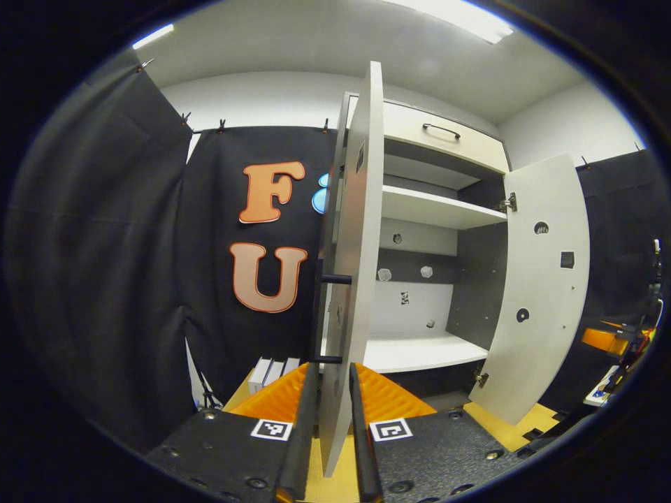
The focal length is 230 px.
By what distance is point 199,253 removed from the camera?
0.227m

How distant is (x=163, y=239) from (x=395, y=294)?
0.263 meters

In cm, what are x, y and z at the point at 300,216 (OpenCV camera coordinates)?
(-4.1, -4.6, 25.4)

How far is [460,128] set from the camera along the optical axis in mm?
146

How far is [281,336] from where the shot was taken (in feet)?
0.812

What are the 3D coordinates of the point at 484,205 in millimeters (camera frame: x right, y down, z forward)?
(145, -51, 179)

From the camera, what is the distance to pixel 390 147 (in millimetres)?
154

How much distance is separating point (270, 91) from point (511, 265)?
0.374 meters

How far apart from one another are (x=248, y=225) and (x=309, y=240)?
0.249 feet

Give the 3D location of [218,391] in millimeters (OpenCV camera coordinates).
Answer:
(-163, 220, 220)

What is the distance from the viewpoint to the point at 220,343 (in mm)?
234

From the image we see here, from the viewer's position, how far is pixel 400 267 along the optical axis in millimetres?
222

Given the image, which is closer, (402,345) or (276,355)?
(402,345)

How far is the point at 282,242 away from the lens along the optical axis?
0.251 meters

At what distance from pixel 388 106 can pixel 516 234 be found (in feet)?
0.507

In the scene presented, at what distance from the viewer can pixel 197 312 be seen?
22.1 centimetres

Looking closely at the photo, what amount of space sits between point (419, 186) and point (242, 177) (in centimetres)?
21.1

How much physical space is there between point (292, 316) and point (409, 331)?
13.6cm

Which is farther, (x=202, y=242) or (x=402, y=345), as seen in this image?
(x=202, y=242)

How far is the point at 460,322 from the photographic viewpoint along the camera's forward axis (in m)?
0.198
